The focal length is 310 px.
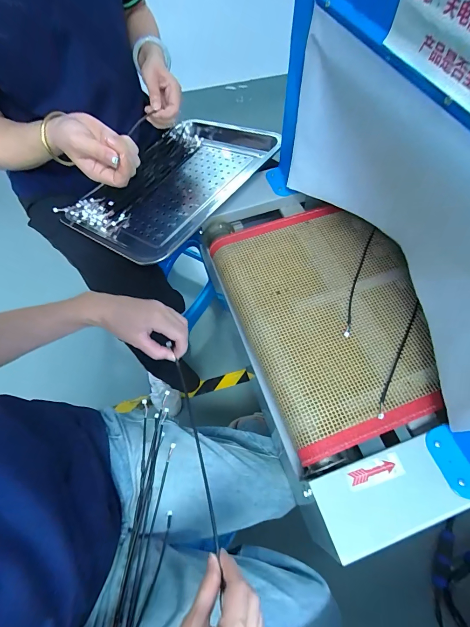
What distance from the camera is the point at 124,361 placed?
97.9cm

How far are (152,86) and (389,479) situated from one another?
0.708 metres

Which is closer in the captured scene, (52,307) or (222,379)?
(52,307)

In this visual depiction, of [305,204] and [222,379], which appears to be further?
[222,379]

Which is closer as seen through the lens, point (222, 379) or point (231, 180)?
point (231, 180)

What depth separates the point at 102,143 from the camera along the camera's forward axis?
401 mm

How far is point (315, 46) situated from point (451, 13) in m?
0.219

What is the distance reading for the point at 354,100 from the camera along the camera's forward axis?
1.202ft

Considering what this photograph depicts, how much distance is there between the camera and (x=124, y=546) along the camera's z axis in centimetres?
40.7

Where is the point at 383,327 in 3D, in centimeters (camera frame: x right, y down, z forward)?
(22.9, 2.3, 47.0)

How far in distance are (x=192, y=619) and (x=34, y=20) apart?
0.777 meters

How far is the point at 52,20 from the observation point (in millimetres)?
495

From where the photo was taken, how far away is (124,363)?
978 mm

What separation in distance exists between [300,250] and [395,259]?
0.159 meters

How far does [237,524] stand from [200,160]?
684 mm

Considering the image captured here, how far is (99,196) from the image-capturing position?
59.3 cm

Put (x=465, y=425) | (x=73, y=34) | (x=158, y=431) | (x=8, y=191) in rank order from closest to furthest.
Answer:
(x=465, y=425)
(x=158, y=431)
(x=73, y=34)
(x=8, y=191)

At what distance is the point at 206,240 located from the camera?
60.8cm

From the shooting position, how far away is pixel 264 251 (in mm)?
539

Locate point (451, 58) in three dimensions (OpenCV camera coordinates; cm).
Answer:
(17.5, -20.6, 25.2)

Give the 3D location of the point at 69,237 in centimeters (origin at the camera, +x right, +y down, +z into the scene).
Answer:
(-34.1, -15.5, 64.0)

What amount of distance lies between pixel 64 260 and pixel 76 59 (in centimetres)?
154.5

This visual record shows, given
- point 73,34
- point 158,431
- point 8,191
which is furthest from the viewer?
point 8,191
